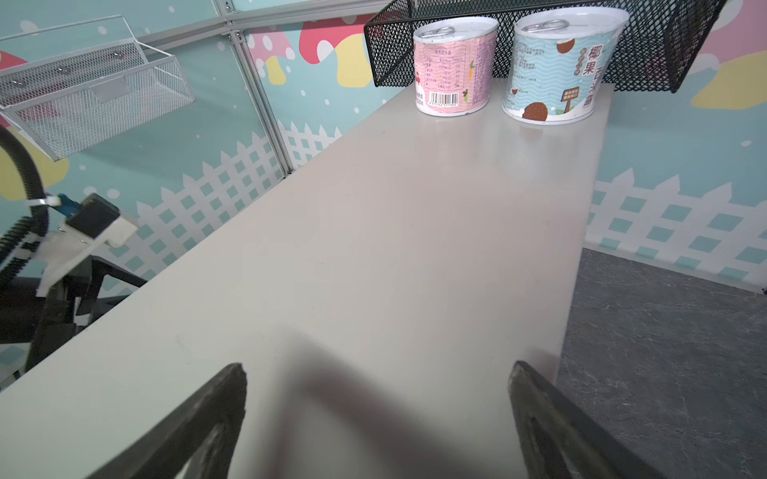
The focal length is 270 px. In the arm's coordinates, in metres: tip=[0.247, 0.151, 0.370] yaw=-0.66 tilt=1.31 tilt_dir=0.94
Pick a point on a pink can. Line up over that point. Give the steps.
Pink can: pixel (454, 44)
Spot straight below the gripper: (379, 398)
Offset right in the picture ≈ 0.075 m
Offset up in the picture ≈ 0.226 m
Picture right, in the arm's axes = (cos(yaw), sin(yaw)) = (cos(-0.66), sin(-0.66)) = (0.790, -0.613)
Picture up, in the arm's axes = (-sin(yaw), cos(yaw)) = (0.613, 0.790)
Move = offset right * picture right + offset up * picture up = 0.075 * (0.790, -0.613) + 0.226 * (0.613, 0.790) = (0.198, 0.133) m
New position = tip + move = (0.247, 0.151) + (0.198, 0.133) = (0.445, 0.284) m
Length of the move = sqrt(0.198^2 + 0.133^2) = 0.239 m
Lined up to begin with (within 0.02 m)? 0.239 >= 0.02, so no
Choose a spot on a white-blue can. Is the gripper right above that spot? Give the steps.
White-blue can: pixel (565, 40)
Spot straight below the gripper: (379, 398)
Offset right in the picture ≈ 0.144 m
Offset up in the picture ≈ 0.184 m
Picture right, in the arm's axes = (cos(yaw), sin(yaw)) = (cos(-0.66), sin(-0.66)) = (0.790, -0.613)
Picture up, in the arm's axes = (-sin(yaw), cos(yaw)) = (0.613, 0.790)
Move = offset right * picture right + offset up * picture up = 0.144 * (0.790, -0.613) + 0.184 * (0.613, 0.790) = (0.227, 0.057) m
New position = tip + move = (0.247, 0.151) + (0.227, 0.057) = (0.474, 0.208) m
Length of the move = sqrt(0.227^2 + 0.057^2) = 0.234 m
Lined up (within 0.02 m)? 0.234 >= 0.02, so no
